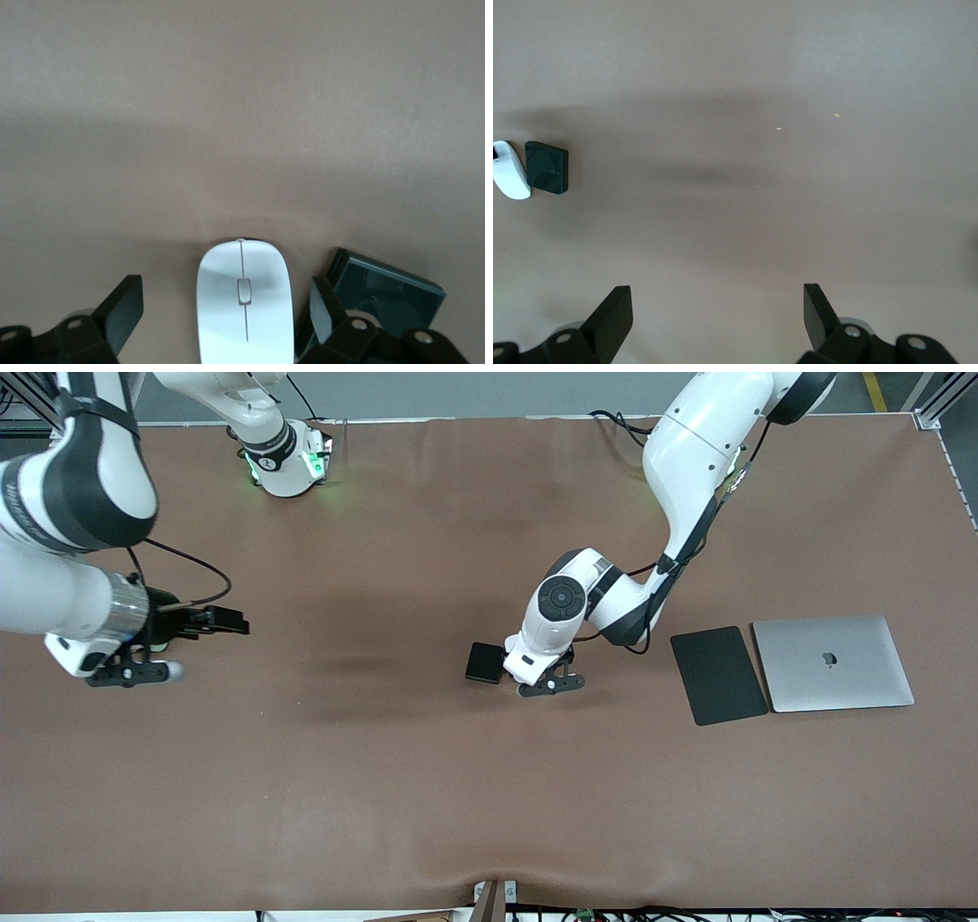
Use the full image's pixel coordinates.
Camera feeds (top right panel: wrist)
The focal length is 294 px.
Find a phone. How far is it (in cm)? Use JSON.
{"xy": [547, 168], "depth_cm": 50.8}
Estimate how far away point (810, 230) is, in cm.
47.5
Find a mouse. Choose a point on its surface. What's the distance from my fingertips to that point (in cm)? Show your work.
Where the fingertips would meet: pixel (718, 289), depth: about 16.4 cm
Mouse: pixel (509, 180), depth: about 52.7 cm
Ahead = object depth - fingertip depth = 52.7 - 16.4 = 36.3 cm
Right of the fingertips: about -40.2 cm
Down from the fingertips: about -6.5 cm
Total distance = sqrt(ahead^2 + right^2 + down^2) = sqrt(36.3^2 + (-40.2)^2 + (-6.5)^2) = 54.6 cm
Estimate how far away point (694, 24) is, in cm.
40.3
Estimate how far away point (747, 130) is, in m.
0.44
